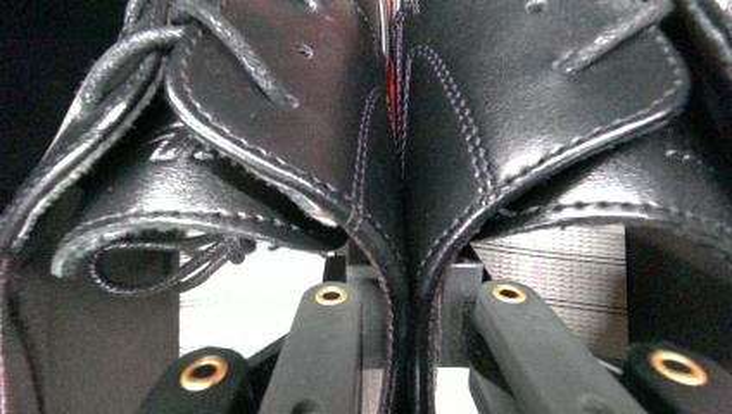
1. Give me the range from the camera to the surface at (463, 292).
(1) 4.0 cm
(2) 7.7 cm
2
